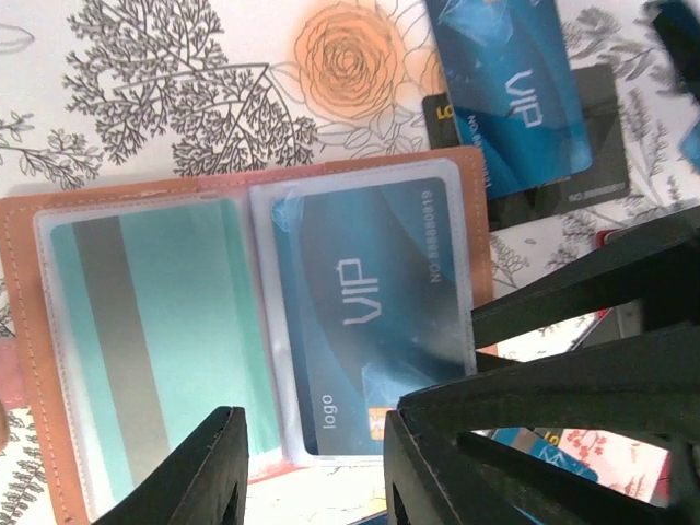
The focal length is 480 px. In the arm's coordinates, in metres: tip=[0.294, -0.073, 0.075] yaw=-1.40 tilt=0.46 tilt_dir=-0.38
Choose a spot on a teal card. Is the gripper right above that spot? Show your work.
Teal card: at (154, 270)
Spot straight below the gripper: (272, 359)
Error right in the image: about -0.036 m
Error up in the image: about 0.029 m
Image right, in the arm's axes = (cos(yaw), sin(yaw)) = (cos(-1.40), sin(-1.40)) = (0.170, -0.985)
Image up, in the arm's axes = (-sin(yaw), cos(yaw)) = (0.985, 0.170)
Move = error right * image right + error up * image up = -0.036 * (0.170, -0.985) + 0.029 * (0.985, 0.170) = (0.022, 0.040) m
Target = tip + move = (0.294, -0.073) + (0.022, 0.040) = (0.316, -0.033) m
Length of the move = sqrt(0.022^2 + 0.040^2) = 0.046 m
Lined up (within 0.02 m)? 0.046 >= 0.02, so no
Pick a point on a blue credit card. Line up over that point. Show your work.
Blue credit card: at (363, 237)
Spot straight below the gripper: (272, 359)
Error right in the image: about 0.027 m
Error up in the image: about 0.039 m
Image right, in the arm's axes = (cos(yaw), sin(yaw)) = (cos(-1.40), sin(-1.40)) = (0.170, -0.985)
Image up, in the arm's axes = (-sin(yaw), cos(yaw)) = (0.985, 0.170)
Move = error right * image right + error up * image up = 0.027 * (0.170, -0.985) + 0.039 * (0.985, 0.170) = (0.043, -0.020) m
Target = tip + move = (0.294, -0.073) + (0.043, -0.020) = (0.337, -0.093) m
Length of the move = sqrt(0.043^2 + (-0.020)^2) = 0.047 m
Lined up to begin with (within 0.02 m)? 0.047 >= 0.02, so no
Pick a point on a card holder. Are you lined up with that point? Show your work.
Card holder: at (144, 311)
Spot straight below the gripper: (272, 359)
Error right in the image: about -0.039 m
Error up in the image: about 0.018 m
Image right, in the arm's axes = (cos(yaw), sin(yaw)) = (cos(-1.40), sin(-1.40)) = (0.170, -0.985)
Image up, in the arm's axes = (-sin(yaw), cos(yaw)) = (0.985, 0.170)
Move = error right * image right + error up * image up = -0.039 * (0.170, -0.985) + 0.018 * (0.985, 0.170) = (0.011, 0.041) m
Target = tip + move = (0.294, -0.073) + (0.011, 0.041) = (0.305, -0.032) m
Length of the move = sqrt(0.011^2 + 0.041^2) = 0.042 m
Lined up (within 0.02 m)? 0.042 >= 0.02, so no
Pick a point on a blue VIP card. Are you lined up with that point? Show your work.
Blue VIP card: at (514, 98)
Spot straight below the gripper: (272, 359)
Error right in the image: about 0.094 m
Error up in the image: about 0.090 m
Image right, in the arm's axes = (cos(yaw), sin(yaw)) = (cos(-1.40), sin(-1.40)) = (0.170, -0.985)
Image up, in the arm's axes = (-sin(yaw), cos(yaw)) = (0.985, 0.170)
Move = error right * image right + error up * image up = 0.094 * (0.170, -0.985) + 0.090 * (0.985, 0.170) = (0.105, -0.077) m
Target = tip + move = (0.294, -0.073) + (0.105, -0.077) = (0.399, -0.150) m
Length of the move = sqrt(0.105^2 + (-0.077)^2) = 0.130 m
Lined up (within 0.02 m)? 0.130 >= 0.02, so no
